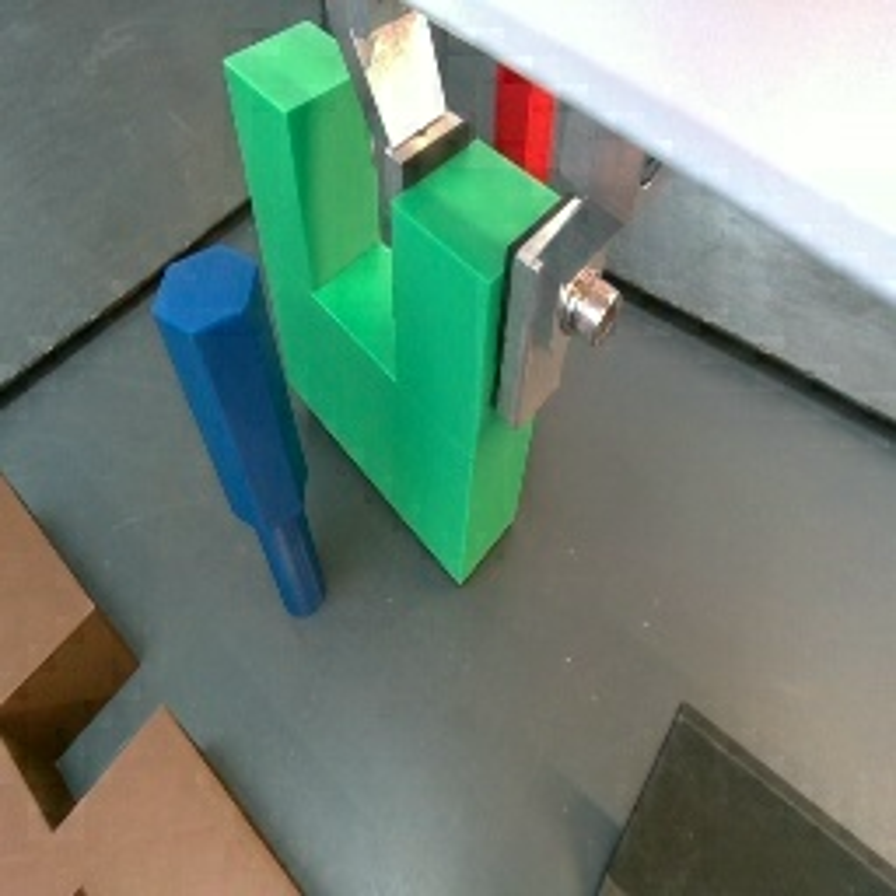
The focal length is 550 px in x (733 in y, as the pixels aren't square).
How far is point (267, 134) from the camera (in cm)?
16.8
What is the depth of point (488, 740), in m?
0.166
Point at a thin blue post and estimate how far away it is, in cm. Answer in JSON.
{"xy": [211, 313], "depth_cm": 11.1}
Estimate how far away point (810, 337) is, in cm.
22.5
